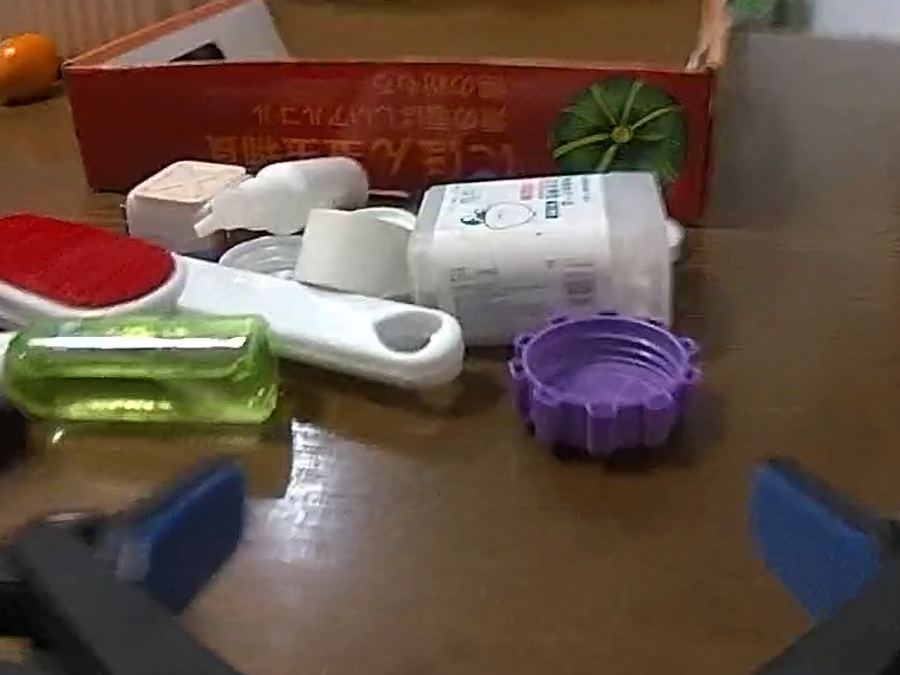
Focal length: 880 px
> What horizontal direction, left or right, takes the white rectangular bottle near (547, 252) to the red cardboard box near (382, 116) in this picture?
Left
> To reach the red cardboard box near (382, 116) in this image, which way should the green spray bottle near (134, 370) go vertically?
Up
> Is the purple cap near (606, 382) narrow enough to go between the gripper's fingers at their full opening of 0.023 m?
No
